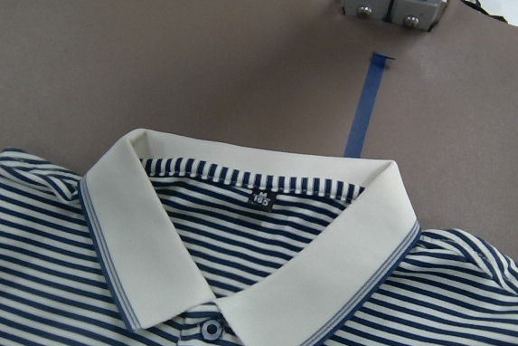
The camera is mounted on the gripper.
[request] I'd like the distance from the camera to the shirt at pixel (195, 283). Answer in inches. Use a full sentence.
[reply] From the viewpoint of this photo, the shirt at pixel (195, 283) is 8.7 in away.
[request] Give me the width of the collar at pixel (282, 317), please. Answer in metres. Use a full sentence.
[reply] The width of the collar at pixel (282, 317) is 0.106 m.
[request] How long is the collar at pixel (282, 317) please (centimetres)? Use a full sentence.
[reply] The maximum extent of the collar at pixel (282, 317) is roughly 16.0 cm.
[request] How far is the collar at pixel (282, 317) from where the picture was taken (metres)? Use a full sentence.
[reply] The depth of the collar at pixel (282, 317) is 0.214 m.
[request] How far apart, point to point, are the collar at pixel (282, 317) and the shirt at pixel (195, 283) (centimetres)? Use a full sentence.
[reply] Between the collar at pixel (282, 317) and the shirt at pixel (195, 283), the distance is 4.9 cm.
